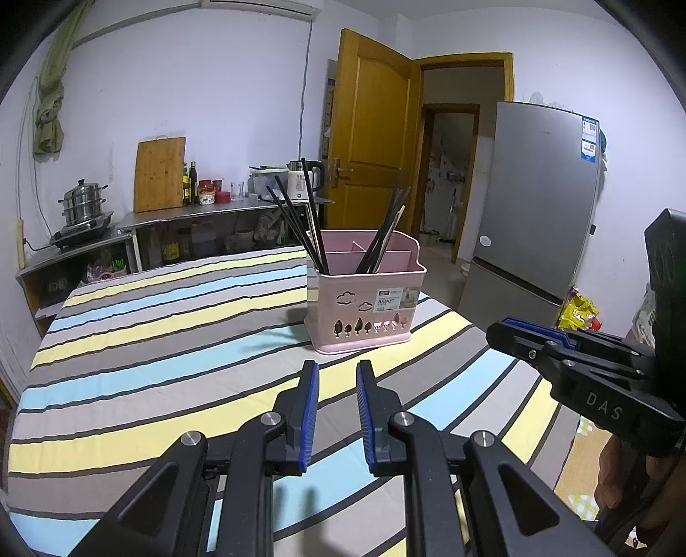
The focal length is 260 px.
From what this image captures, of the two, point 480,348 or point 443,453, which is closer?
point 443,453

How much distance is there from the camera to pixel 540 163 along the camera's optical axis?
2.308 ft

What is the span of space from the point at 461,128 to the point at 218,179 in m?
3.000

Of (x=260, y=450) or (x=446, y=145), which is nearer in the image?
(x=260, y=450)

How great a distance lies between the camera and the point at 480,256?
3.529 feet

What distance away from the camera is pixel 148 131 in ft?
3.248

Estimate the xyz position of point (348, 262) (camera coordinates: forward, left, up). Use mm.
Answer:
(338, -11, 47)

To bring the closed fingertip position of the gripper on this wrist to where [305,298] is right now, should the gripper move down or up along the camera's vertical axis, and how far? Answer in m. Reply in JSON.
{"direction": "up", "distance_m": 0.036}

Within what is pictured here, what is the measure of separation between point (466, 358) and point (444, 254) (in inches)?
128.76

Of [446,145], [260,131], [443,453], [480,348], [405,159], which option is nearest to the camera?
[443,453]

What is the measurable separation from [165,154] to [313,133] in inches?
40.74

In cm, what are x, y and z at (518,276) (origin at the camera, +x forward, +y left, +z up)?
(93.2, -75.7, 9.8)

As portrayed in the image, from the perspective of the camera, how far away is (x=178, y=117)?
106.4 centimetres

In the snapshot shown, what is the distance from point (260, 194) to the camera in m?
1.493

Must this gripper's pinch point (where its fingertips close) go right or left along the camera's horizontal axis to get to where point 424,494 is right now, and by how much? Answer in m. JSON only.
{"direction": "right", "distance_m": 0.020}

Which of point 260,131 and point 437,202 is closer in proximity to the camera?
point 260,131

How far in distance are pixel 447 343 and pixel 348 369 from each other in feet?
0.532

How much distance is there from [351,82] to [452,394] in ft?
5.729

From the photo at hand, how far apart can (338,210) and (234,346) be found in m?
1.455

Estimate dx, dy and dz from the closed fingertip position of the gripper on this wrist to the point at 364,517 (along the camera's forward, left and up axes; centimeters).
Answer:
(2.3, -2.0, -13.7)

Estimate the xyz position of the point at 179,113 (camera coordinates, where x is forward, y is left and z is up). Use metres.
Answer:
(1.052, 0.959, 1.108)

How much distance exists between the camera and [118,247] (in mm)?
886

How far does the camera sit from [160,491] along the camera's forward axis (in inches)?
1.67

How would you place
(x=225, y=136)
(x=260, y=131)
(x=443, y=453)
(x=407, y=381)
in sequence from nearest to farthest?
(x=443, y=453) → (x=407, y=381) → (x=225, y=136) → (x=260, y=131)

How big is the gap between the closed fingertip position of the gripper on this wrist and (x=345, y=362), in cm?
20.0

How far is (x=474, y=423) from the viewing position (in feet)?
0.789

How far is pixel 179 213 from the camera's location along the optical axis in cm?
108.6
